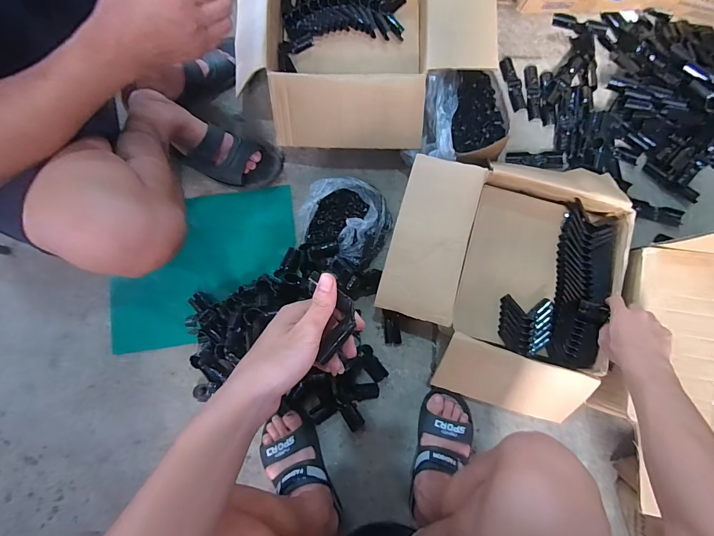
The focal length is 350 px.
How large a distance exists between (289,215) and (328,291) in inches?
20.01

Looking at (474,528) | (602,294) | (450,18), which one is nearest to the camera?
(474,528)

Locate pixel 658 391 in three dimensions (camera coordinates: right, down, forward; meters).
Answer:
(0.381, 0.156, 0.416)

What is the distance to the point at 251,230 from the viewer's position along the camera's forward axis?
782 millimetres

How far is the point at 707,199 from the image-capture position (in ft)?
2.378

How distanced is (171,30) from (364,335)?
567 mm

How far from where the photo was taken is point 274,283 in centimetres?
73.2

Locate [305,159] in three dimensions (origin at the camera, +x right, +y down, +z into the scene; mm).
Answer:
(-114, -249, 828)

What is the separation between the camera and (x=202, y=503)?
268mm

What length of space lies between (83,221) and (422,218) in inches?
19.05

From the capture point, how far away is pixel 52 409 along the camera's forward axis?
745mm

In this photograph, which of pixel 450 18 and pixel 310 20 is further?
pixel 310 20

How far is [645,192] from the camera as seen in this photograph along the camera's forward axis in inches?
29.21

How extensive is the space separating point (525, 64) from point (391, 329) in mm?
686

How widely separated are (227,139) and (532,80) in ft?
2.278

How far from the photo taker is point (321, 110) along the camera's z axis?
0.719m

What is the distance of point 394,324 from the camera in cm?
70.9

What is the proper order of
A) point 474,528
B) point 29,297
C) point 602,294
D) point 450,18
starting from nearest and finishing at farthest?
point 474,528, point 602,294, point 450,18, point 29,297

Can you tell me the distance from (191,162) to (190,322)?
0.355 metres

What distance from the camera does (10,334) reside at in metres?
0.790

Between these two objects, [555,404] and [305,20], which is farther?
[305,20]

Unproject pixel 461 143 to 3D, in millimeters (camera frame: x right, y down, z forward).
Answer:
(220, -257, 727)

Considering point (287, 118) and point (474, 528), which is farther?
point (287, 118)
